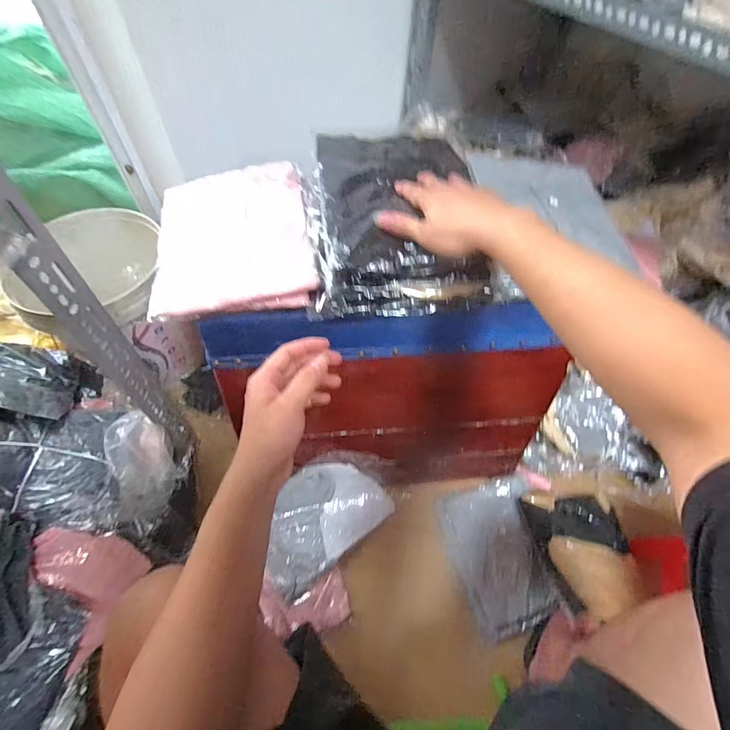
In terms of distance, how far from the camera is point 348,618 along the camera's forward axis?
2.451 ft

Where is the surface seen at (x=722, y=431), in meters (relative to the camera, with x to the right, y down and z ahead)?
(0.227, 0.042, 0.245)

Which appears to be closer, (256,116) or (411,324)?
(411,324)

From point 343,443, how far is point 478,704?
0.510m

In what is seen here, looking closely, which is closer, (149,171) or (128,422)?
(128,422)

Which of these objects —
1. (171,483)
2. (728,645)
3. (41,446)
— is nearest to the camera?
(728,645)

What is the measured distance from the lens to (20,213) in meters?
0.382

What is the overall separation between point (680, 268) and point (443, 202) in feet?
2.261

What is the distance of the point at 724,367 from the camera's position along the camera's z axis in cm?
25.7

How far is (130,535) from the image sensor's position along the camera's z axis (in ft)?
2.159

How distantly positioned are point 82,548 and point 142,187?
767 mm

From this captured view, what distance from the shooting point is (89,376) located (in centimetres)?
86.5

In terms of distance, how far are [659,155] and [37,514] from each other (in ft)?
4.633

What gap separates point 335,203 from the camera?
46.4 cm

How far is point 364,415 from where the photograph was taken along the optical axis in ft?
2.377

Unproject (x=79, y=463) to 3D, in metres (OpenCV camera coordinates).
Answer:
(-0.478, 0.164, 0.646)

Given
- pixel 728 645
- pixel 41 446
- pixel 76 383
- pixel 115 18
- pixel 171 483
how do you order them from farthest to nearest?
pixel 76 383, pixel 171 483, pixel 41 446, pixel 115 18, pixel 728 645

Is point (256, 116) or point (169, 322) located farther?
point (169, 322)

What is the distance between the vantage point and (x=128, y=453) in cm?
69.1

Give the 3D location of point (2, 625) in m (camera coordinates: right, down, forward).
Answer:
(-0.483, 0.348, 0.514)

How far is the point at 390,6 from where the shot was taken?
77.2cm

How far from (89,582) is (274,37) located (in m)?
0.983

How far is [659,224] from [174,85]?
3.247ft
